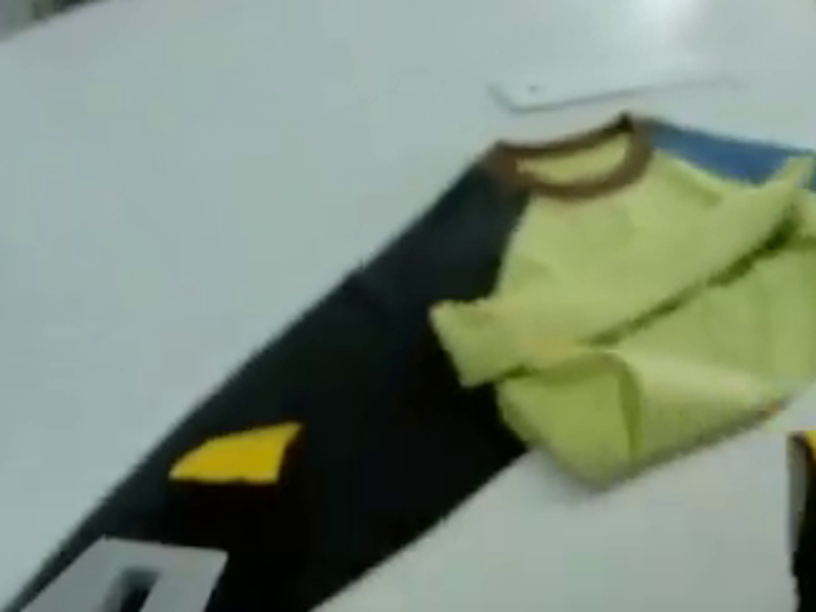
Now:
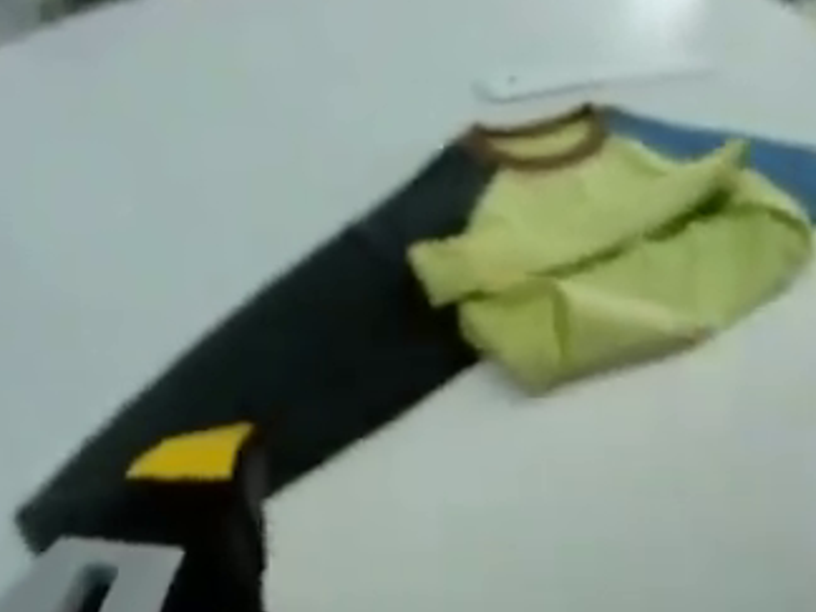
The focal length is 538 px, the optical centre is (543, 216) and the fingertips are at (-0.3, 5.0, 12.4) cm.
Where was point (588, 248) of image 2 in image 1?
[645, 301]
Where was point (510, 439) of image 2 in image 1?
[569, 549]
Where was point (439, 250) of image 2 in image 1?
[467, 314]
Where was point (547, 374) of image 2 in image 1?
[613, 467]
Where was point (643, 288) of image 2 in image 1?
[711, 348]
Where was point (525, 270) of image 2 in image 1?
[575, 337]
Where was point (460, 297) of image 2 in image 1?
[498, 375]
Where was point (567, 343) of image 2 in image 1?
[638, 431]
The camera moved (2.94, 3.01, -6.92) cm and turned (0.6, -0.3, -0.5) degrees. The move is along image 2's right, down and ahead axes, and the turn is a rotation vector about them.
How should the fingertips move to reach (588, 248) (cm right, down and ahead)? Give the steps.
Match in image 1: (645, 301)
Lens distortion: small
With the camera's turn undone = (645, 301) rotated by (-0.6, 0.3, 0.5) degrees = (647, 308)
Parallax in y = 308 − 248 = 60 px
Pixels from centre = 308 − 216 = 92 px
Depth = (focal length × move down − pixels from centre × move ahead) / parallax = (538 × 3.01 − 92 × (-6.92)) / 60 = (1619.38 − (-636.64)) / 60 = 2256.02 / 60 = 37.6 cm
Right of the camera = (x − centre x) × depth / focal length = (588 − 543) × 37.6 / 538 = 3.1 cm
Down from the camera = (y − centre y) × depth / focal length = (248 − 216) × 37.6 / 538 = 2.2 cm
From the fingertips = (right, down, depth) − fingertips = (3.1, 2.2, 37.6) − (-0.3, 5.0, 12.4) = (3.4, -2.8, 25.2) cm
Would the fingertips close on that exact spot? no
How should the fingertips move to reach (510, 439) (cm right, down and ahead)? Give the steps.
Match in image 1: (569, 549)
Lens distortion: too large to triangulate
Depth ≈ 27.6 cm
Right of the camera ≈ -1.8 cm
Down from the camera ≈ 12.2 cm
From the fingertips = (right, down, depth) − fingertips = (-1.8, 12.2, 27.6) − (-0.3, 5.0, 12.4) = (-1.5, 7.2, 15.2) cm
Would the fingertips close on that exact spot? no
